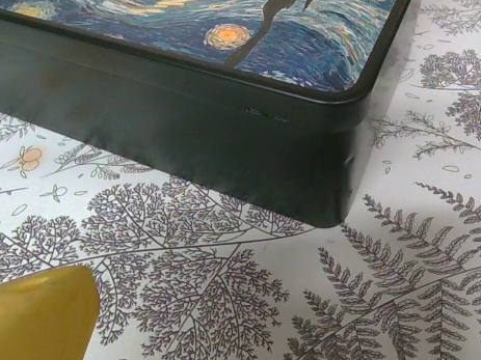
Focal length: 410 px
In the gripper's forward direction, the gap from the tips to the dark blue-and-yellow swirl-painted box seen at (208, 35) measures 90 mm.
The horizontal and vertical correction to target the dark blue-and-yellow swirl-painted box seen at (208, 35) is 34 mm left and 37 mm up.
